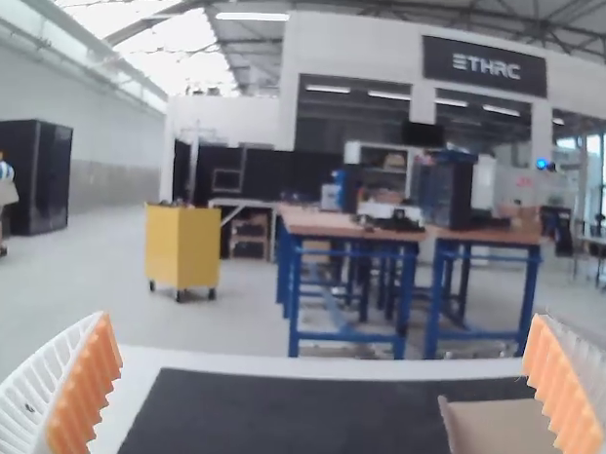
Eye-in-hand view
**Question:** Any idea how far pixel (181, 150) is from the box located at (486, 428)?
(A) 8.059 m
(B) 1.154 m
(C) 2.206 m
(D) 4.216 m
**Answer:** A

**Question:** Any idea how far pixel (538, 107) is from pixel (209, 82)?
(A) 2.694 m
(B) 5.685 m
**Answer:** B

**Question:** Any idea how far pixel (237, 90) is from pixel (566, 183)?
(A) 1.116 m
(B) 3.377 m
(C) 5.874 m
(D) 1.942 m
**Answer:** C

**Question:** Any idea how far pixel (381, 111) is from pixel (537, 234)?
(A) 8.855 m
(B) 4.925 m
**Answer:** B

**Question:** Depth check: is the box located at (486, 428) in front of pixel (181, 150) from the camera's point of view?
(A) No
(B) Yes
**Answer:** B

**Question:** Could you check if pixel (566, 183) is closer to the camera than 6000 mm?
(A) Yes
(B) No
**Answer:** B

